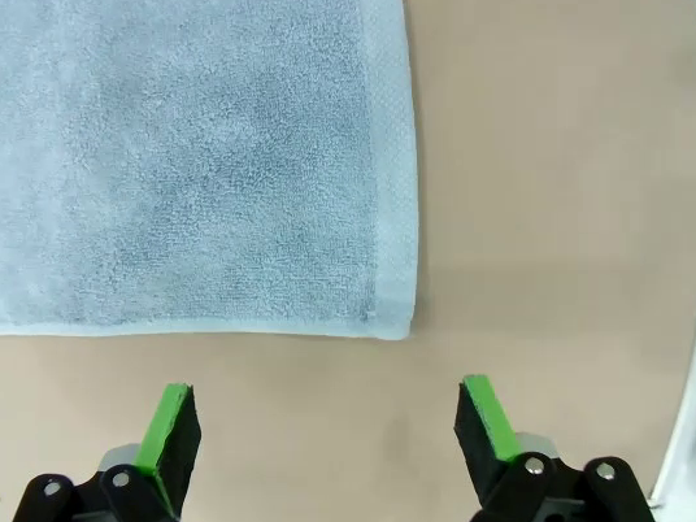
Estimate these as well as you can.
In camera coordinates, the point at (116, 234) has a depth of 21.0 cm.
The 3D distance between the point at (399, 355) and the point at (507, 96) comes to 12.2 cm.
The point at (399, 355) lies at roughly 21.1 cm from the camera.
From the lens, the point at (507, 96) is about 17.8 cm away.
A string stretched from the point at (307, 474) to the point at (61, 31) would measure 26.4 cm.
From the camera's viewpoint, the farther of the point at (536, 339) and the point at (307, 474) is the point at (307, 474).
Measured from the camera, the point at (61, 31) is 18.5 cm away.
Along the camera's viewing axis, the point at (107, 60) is 18.7 cm out.
